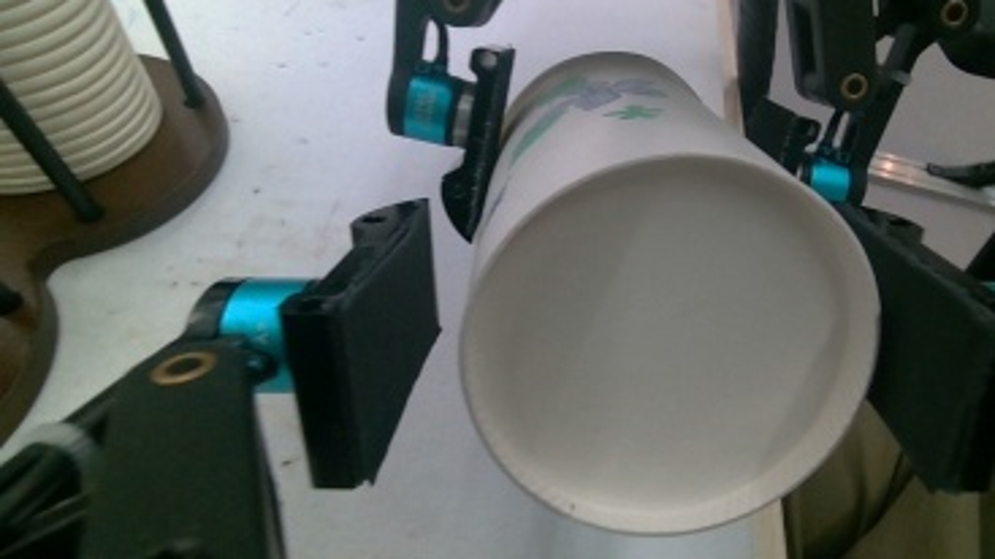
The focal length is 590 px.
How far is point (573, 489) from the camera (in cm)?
7.7
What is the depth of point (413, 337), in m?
0.088
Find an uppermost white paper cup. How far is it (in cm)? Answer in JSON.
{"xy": [673, 318], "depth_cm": 7.4}
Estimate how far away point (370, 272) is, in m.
0.077
